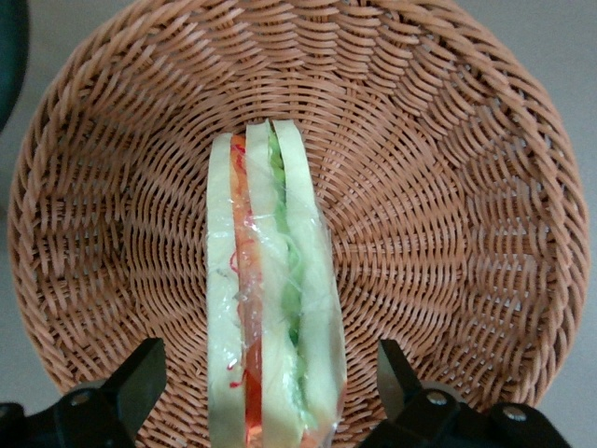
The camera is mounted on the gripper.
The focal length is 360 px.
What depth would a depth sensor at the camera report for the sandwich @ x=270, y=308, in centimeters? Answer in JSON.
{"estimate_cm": 13.1}
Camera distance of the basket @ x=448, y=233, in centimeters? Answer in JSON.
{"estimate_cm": 21.1}
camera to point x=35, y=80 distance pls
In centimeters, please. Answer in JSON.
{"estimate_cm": 22.5}
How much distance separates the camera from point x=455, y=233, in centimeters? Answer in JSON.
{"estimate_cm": 21.3}
